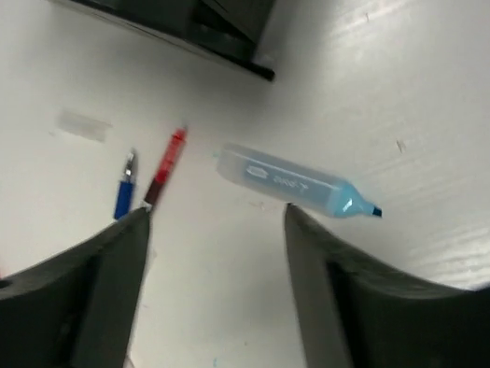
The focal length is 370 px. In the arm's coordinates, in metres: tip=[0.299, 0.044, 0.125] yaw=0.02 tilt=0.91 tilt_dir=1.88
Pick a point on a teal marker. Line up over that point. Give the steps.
Teal marker: at (319, 191)
Going straight down, the gripper lands at: (273, 193)
Offset right in the image ≈ 0.031 m
Offset up in the image ≈ 0.001 m
Image right, in the arm's axes = (cos(yaw), sin(yaw)) = (cos(0.02), sin(0.02)) = (1.000, 0.020)
Image up, in the arm's axes = (-sin(yaw), cos(yaw)) = (-0.020, 1.000)
Move = offset right × image right + offset up × image up = 0.031 × (1.000, 0.020) + 0.001 × (-0.020, 1.000) = (0.031, 0.002) m
Goal = tip + move = (0.299, 0.044) + (0.031, 0.002) = (0.330, 0.046) m
Length of the move = √(0.031² + 0.002²) = 0.031 m
Already lined up (within 0.02 m)? 0.031 ≥ 0.02, so no
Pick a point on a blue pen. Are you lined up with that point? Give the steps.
Blue pen: at (129, 177)
Going straight down, the gripper lands at: (273, 193)
Offset right in the image ≈ -0.106 m
Offset up in the image ≈ 0.010 m
Image right, in the arm's axes = (cos(yaw), sin(yaw)) = (cos(0.02), sin(0.02)) = (1.000, 0.020)
Image up, in the arm's axes = (-sin(yaw), cos(yaw)) = (-0.020, 1.000)
Move = offset right × image right + offset up × image up = -0.106 × (1.000, 0.020) + 0.010 × (-0.020, 1.000) = (-0.106, 0.008) m
Goal = tip + move = (0.299, 0.044) + (-0.106, 0.008) = (0.193, 0.052) m
Length of the move = √((-0.106)² + 0.008²) = 0.106 m
Lined up (within 0.02 m)? 0.106 ≥ 0.02, so no
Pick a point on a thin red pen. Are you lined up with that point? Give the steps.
Thin red pen: at (178, 138)
Going straight down, the gripper lands at: (273, 193)
Offset right in the image ≈ -0.063 m
Offset up in the image ≈ 0.037 m
Image right, in the arm's axes = (cos(yaw), sin(yaw)) = (cos(0.02), sin(0.02)) = (1.000, 0.020)
Image up, in the arm's axes = (-sin(yaw), cos(yaw)) = (-0.020, 1.000)
Move = offset right × image right + offset up × image up = -0.063 × (1.000, 0.020) + 0.037 × (-0.020, 1.000) = (-0.064, 0.036) m
Goal = tip + move = (0.299, 0.044) + (-0.064, 0.036) = (0.235, 0.080) m
Length of the move = √((-0.064)² + 0.036²) = 0.073 m
Lined up (within 0.02 m)? 0.073 ≥ 0.02, so no
